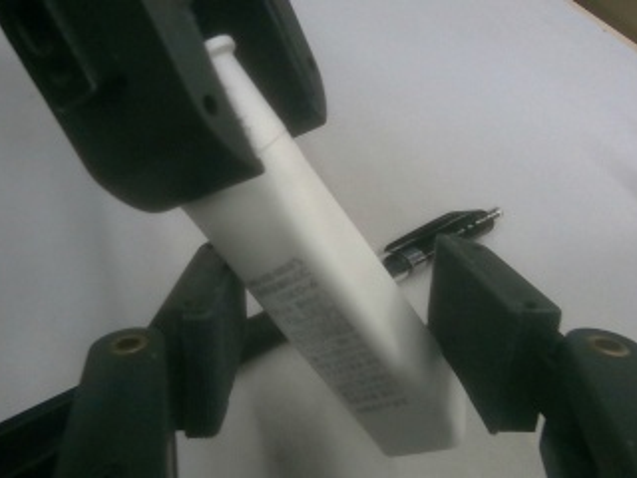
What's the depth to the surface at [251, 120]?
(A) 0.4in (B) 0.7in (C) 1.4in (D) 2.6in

(D)

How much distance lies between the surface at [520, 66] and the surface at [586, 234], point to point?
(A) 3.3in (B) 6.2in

(B)

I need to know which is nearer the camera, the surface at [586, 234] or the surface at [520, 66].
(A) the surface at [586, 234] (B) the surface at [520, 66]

(A)

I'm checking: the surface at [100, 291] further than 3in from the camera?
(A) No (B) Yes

(B)

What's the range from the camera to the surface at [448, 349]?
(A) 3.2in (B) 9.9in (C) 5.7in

(A)

